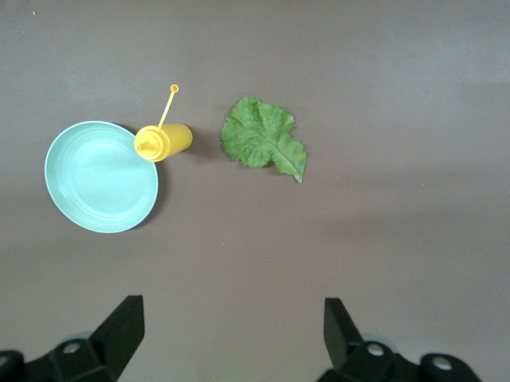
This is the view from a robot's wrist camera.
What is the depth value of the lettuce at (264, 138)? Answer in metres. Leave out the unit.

0.529

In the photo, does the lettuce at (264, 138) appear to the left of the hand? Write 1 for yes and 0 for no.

0

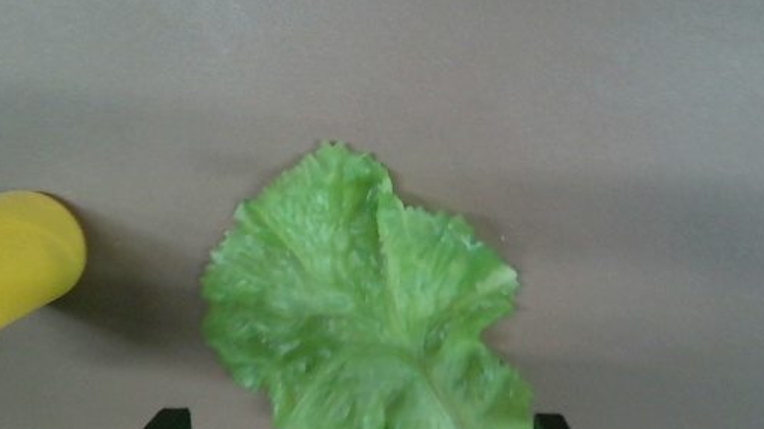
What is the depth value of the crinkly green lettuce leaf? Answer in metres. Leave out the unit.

0.235

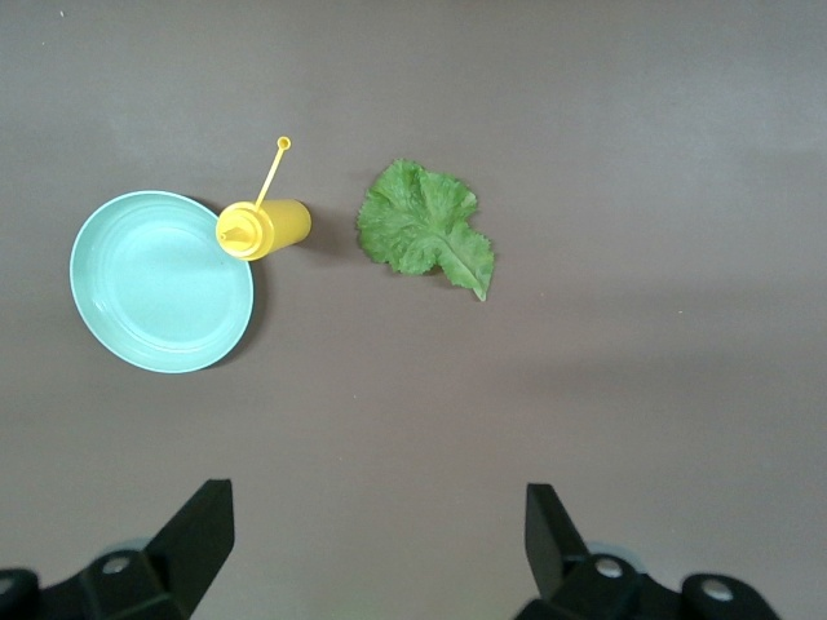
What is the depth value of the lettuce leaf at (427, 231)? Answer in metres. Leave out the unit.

0.531

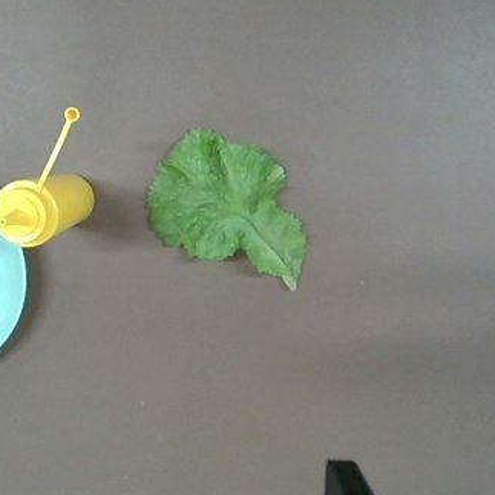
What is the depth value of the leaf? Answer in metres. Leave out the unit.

0.545

